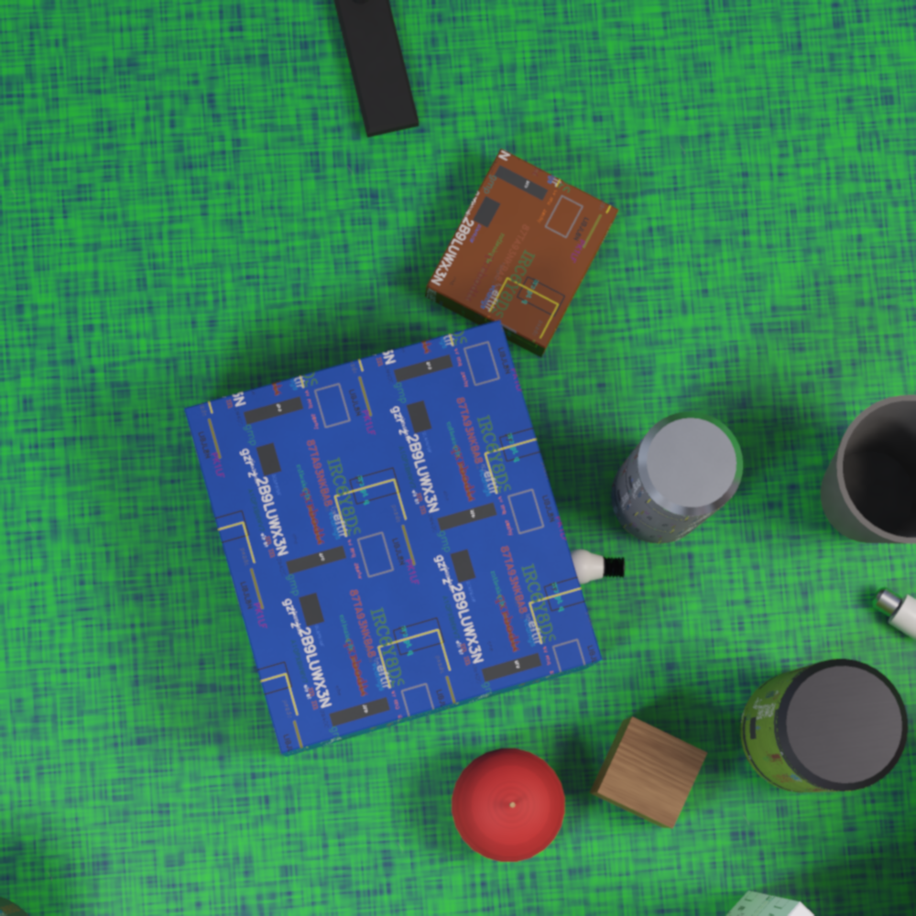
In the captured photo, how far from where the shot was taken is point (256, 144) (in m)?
1.328

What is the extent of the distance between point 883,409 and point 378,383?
0.863 feet

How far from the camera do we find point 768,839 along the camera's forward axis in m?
1.284

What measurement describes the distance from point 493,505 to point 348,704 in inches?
4.99

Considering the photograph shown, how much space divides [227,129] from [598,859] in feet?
1.495

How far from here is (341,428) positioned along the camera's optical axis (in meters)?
1.220

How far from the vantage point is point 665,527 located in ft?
4.030

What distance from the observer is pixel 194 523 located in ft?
4.250

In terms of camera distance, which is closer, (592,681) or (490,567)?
(490,567)

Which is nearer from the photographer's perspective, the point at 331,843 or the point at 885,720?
the point at 885,720

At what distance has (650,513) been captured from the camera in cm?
120.9

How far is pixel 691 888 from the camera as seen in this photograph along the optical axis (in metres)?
1.278

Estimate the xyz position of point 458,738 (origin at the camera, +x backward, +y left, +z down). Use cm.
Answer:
(-128.4, 0.0, 15.3)

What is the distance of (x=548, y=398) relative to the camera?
1.314m

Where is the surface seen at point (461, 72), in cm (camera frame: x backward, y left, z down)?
(-133.9, -0.2, -21.9)

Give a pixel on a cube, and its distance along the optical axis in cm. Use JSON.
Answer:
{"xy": [648, 772], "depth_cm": 124.2}

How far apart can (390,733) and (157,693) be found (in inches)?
5.07

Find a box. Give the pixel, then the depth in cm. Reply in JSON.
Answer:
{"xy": [520, 252], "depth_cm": 129.6}
